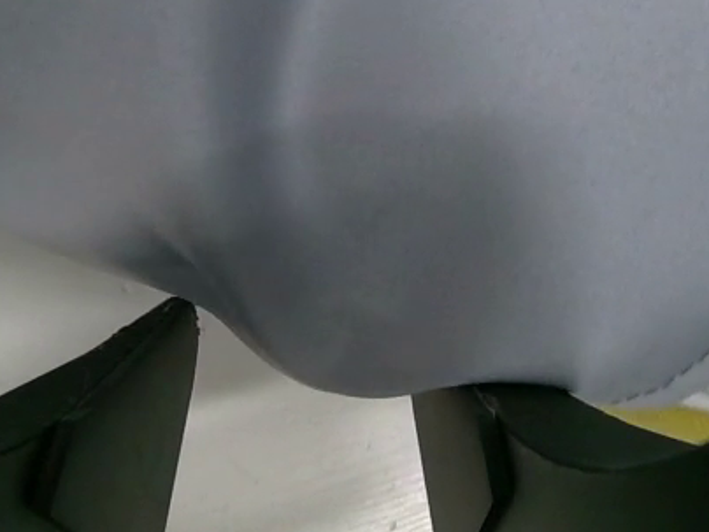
Camera distance of the spot at (104, 21)? 14.7 cm
In this picture, how far from the camera is the spot at (334, 518)? 20.2 cm
The spot at (458, 2): more than 8.4 cm from the lens or not? yes
